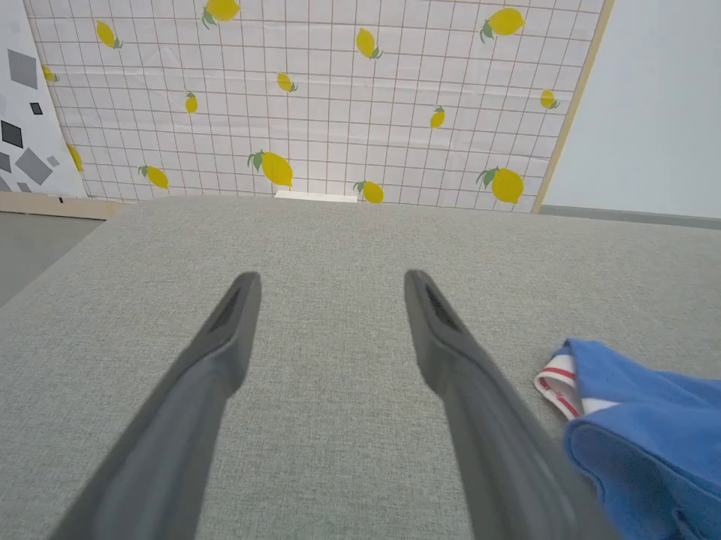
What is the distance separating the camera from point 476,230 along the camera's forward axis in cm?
39.5

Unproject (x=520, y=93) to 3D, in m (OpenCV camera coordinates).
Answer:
(0.323, -0.361, 0.774)

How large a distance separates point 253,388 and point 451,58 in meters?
0.753

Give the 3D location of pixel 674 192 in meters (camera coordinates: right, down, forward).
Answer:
(0.846, -0.211, 1.067)

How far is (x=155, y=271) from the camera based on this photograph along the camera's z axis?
0.300 m

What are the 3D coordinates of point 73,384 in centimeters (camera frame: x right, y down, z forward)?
(-17.7, 7.2, 20.9)

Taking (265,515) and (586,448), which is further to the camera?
(586,448)

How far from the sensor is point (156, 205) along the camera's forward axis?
416 mm

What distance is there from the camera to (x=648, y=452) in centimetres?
16.8

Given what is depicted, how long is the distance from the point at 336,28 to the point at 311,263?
0.602 m

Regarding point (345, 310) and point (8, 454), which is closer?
point (8, 454)

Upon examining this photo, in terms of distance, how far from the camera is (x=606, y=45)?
0.845 m

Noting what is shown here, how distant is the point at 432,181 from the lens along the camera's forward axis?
2.909 ft

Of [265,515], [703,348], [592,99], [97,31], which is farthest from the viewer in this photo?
[592,99]

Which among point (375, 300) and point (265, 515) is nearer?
point (265, 515)

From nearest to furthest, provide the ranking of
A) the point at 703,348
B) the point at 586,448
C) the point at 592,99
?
the point at 586,448 < the point at 703,348 < the point at 592,99

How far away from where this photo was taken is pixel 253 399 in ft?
0.690

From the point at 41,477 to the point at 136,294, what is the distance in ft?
0.456

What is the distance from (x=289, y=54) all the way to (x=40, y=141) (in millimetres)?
676

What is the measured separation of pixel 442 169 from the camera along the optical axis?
0.871m

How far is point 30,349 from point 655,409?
0.375 metres

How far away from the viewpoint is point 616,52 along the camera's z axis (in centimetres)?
85.9

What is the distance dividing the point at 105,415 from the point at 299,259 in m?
0.182
